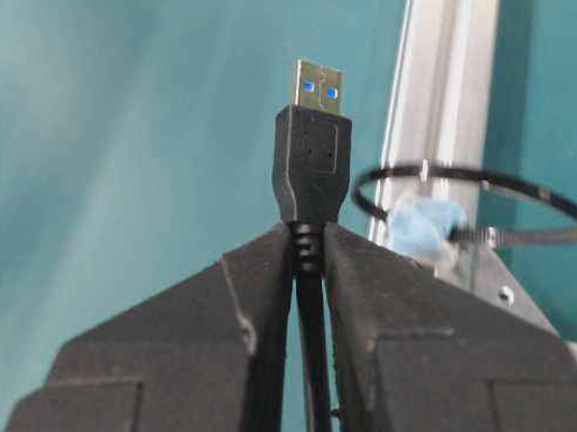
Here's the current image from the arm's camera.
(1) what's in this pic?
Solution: A dark two-fingered gripper holding a black USB cable with its metal connector pointing up, over a teal surface.
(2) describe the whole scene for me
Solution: Two dark gripper fingers meet near the middle of the view and pinch a black USB cable just below its connector. Behind them is a plain teal surface, with a pale metallic rail running along the right side. A dark cable curves across the rail near a crumpled-looking light blue and white piece.
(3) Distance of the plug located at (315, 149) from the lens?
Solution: 165mm.
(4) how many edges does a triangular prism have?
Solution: It has nine edges, three on each triangular end and three joining them.
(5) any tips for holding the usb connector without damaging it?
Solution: Grip it by the black plastic housing, not the metal tip, and avoid bending the cable sharply where it joins.
